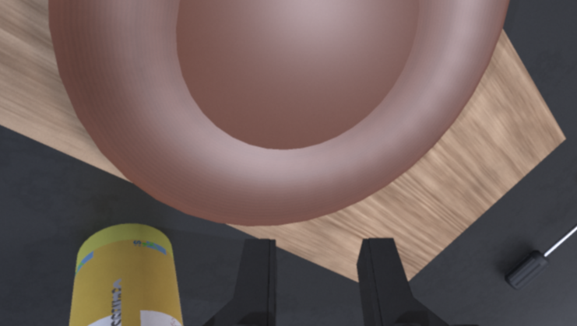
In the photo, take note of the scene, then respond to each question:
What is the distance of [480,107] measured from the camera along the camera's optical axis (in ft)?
1.001

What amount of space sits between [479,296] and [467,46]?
1.172 feet

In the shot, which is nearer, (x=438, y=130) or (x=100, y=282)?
(x=100, y=282)

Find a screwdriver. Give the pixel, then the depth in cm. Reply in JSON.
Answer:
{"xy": [537, 261], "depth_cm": 45.4}

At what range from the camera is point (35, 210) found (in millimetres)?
229

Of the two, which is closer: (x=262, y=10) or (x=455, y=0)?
(x=262, y=10)

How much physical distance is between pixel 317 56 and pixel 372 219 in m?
0.162

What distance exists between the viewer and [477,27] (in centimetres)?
24.3

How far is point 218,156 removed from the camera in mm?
240

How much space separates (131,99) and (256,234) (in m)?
0.143

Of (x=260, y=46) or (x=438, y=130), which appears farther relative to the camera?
(x=438, y=130)

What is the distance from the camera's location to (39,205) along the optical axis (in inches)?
8.97

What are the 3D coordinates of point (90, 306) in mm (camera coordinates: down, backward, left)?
(75, -208, 103)

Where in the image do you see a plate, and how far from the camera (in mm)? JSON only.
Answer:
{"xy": [271, 77], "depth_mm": 227}

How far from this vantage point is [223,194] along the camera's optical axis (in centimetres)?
25.0

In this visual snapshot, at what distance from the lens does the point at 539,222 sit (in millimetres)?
437

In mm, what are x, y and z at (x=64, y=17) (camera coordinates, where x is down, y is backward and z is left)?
(-61, -165, 94)

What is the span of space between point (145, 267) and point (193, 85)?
4.28 inches

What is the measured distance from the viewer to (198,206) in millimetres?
245
